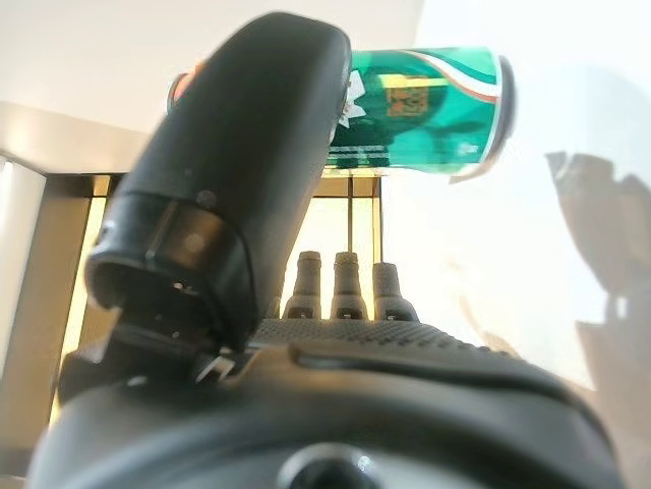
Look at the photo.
Prompt: How far away from the viewer does the surface at x=177, y=265 sit in millimetres? Digits only.
Response: 45

Prompt: Tell me the distance from the viewpoint to the surface at x=348, y=26. Measure in millimetres. Digits only.
Response: 294

Prompt: Next, the distance between the surface at x=167, y=345 and the surface at x=104, y=365. Measure in millimetres. Digits only.
Response: 11

Prompt: How far is it from the surface at x=191, y=129 over to the surface at x=129, y=223 in millimetres? Digits only.
Response: 19

